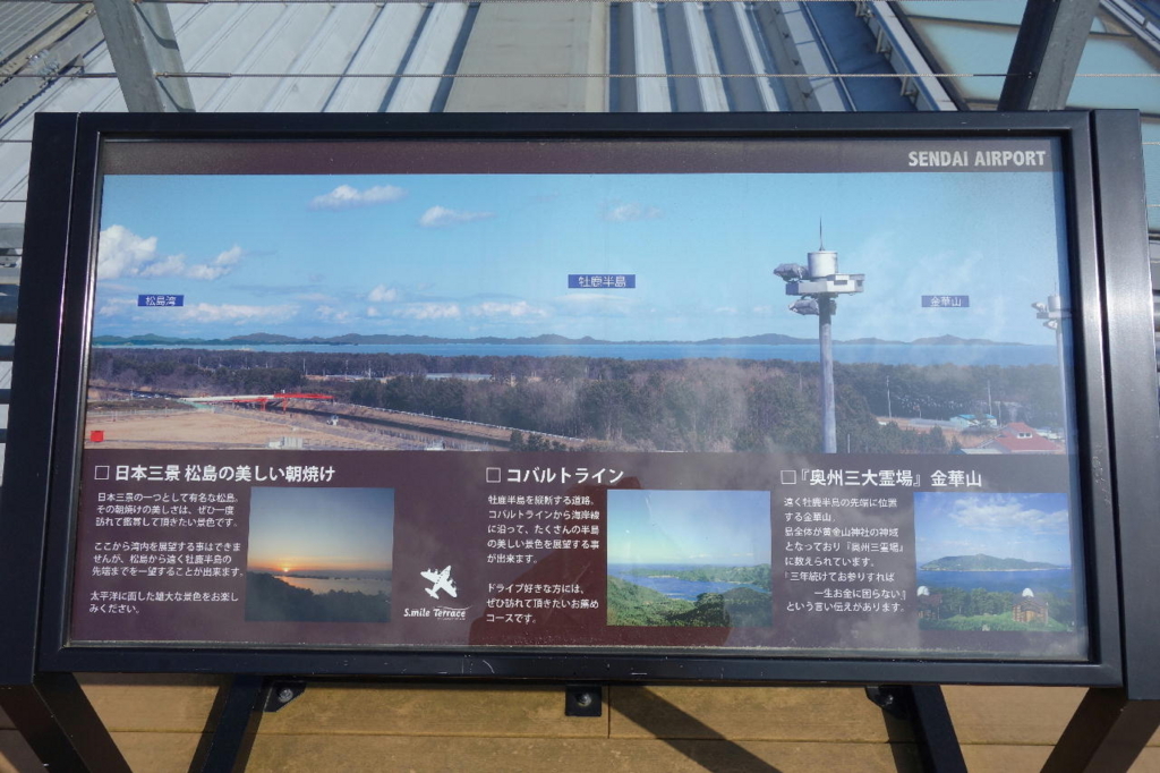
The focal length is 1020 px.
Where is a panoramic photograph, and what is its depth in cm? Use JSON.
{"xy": [579, 311], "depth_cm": 87.2}
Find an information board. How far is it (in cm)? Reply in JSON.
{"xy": [582, 399], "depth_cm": 85.9}
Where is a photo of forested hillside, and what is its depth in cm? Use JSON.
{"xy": [689, 559], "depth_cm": 83.4}
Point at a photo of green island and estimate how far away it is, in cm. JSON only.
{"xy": [995, 562], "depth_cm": 82.5}
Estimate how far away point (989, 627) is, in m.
0.82
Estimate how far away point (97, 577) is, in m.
0.85
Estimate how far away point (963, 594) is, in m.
0.82
